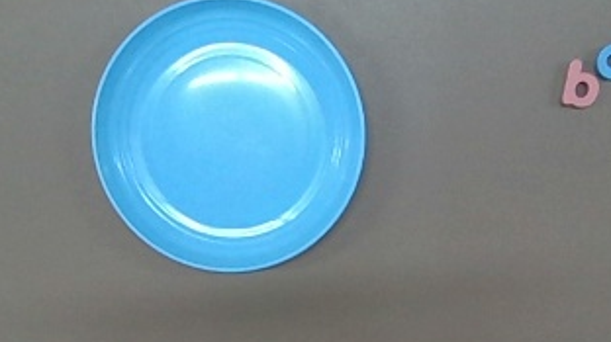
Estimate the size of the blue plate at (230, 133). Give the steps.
Actual span ≈ 19.9 cm
Edge pixels: (130, 35), (327, 231)
Span in the image = √((327 − 130)² + (231 − 35)²) = 278 px
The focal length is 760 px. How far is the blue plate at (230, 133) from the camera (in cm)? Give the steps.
Distance = focal length × actual span / span in the image = 760 × 19.9 / 278 = 54.4 cm
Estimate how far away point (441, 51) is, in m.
0.556
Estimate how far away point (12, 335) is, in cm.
60.7
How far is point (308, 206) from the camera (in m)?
0.572
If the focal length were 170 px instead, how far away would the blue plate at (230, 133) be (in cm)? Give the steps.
Distance = focal length × actual span / span in the image = 170 × 19.9 / 278 = 12.2 cm
